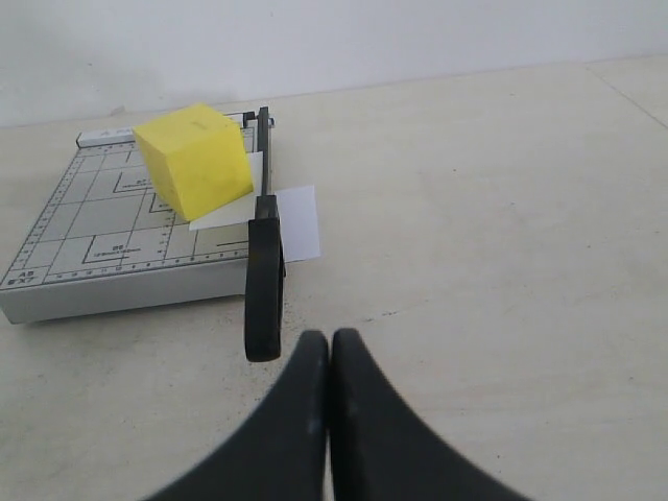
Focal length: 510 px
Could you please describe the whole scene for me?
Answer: A grey board marked with grid lines, which looks like a paper trimmer, sits on a pale tabletop with a black handle along its right side. A yellow cube rests on it, with white paper beneath the cube and more white paper showing to the right of the handle. Dark, blurry gripper fingers reach in from the bottom of the view.
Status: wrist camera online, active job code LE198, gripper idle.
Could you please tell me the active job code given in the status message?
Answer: LE198
Would the paper near (294,223) be farther from the viewpoint than the yellow cube near (193,157)? Return a boolean.
Answer: True
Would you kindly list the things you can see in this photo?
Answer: A yellow cube, a grey board with grid lines and a long black handle, some white paper, a pale tabletop and dark gripper fingers.
depth of the spot at pixel (412,72)
[cm] Tell me briefly.
Answer: The depth is 66.3 centimetres.
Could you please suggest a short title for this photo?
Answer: Cube on a Gridded Board
